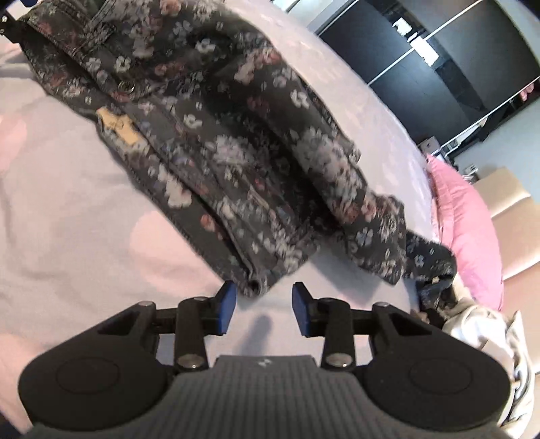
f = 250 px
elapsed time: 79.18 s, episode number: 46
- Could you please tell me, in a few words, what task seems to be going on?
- Handling or folding a garment
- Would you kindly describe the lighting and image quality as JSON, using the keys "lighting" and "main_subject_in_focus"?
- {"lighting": "bright", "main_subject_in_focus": true}
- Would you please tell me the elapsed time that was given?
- 79.18 s
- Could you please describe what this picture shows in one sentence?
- A black two-fingered gripper is held over a dark floral garment spread on a pale, pink-patterned surface, with a pink cushion-like item at the right.
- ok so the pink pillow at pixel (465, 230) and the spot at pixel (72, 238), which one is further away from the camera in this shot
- That would be the pink pillow at pixel (465, 230).
